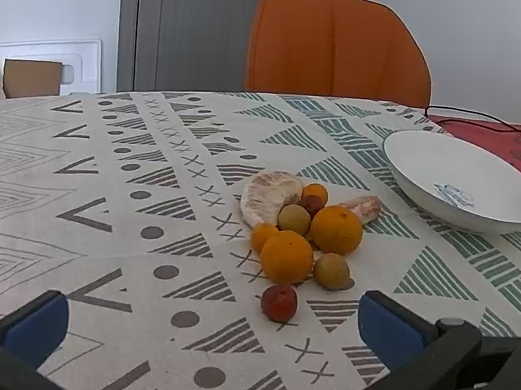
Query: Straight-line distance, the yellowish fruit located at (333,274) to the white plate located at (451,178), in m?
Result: The distance is about 0.282 m.
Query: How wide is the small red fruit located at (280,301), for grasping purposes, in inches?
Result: I'd say 0.9 in.
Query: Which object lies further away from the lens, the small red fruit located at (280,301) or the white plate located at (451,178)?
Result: Looks like the white plate.
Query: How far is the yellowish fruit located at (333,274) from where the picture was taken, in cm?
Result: It's 30.6 cm away.
